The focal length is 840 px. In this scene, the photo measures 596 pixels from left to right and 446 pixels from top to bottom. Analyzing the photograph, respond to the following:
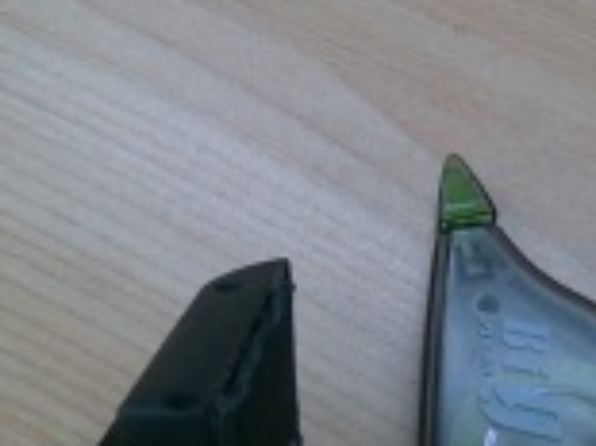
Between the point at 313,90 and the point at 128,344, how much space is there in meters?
0.057

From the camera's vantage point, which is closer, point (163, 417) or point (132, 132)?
point (163, 417)

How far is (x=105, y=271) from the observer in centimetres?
14.5

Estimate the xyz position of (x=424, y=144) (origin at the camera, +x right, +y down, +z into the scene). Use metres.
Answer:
(0.023, -0.014, 0.151)

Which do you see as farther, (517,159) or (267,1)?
(267,1)

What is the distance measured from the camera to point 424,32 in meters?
0.163

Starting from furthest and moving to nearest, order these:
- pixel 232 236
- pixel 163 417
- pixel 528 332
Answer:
pixel 232 236, pixel 528 332, pixel 163 417

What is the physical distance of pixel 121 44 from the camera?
0.168 metres

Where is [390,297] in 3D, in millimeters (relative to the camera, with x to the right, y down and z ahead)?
(16, 12, 138)

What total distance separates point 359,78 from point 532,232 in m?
0.045

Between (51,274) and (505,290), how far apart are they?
7.5 centimetres

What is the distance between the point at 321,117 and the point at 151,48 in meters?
0.036

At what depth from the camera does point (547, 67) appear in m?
0.157

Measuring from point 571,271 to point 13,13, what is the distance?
0.386 ft

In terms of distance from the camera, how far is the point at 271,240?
0.145 metres

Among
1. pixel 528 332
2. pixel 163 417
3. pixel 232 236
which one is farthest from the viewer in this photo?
pixel 232 236

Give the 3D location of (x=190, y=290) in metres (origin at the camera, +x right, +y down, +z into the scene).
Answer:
(-0.017, 0.011, 0.142)

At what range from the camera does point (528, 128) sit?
0.151 meters

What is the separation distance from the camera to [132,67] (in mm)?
165

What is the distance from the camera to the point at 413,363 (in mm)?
132

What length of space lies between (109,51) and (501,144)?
0.076 meters

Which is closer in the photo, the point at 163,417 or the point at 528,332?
the point at 163,417

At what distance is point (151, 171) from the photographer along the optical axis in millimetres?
154
